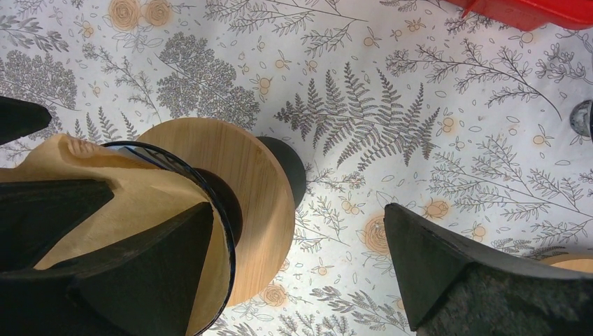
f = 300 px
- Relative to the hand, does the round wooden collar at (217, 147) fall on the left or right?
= left
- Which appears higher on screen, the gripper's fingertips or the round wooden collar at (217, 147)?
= the round wooden collar at (217, 147)
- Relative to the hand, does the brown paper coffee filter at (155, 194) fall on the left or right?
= left
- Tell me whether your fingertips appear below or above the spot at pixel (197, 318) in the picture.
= above
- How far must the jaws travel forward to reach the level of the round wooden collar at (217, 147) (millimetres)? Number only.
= 40
